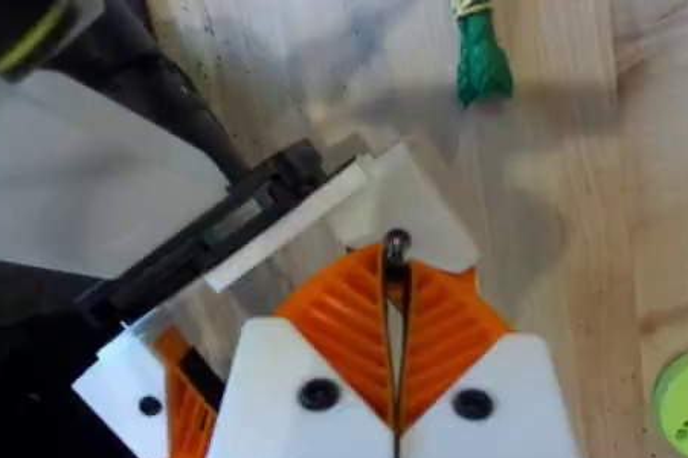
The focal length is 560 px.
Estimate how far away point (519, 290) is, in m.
0.397
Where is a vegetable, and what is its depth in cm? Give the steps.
Location: (481, 64)
Opposite edges: (459, 53), (503, 51)
Size in the image = √((503 - 459)² + (53 - 51)²) = 44 px
Real size ≈ 2.7 cm
Distance = focal length · real size / size in the image = 560 · 2.7 / 44 = 34.4 cm
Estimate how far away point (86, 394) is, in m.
0.240
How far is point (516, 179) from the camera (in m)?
0.377
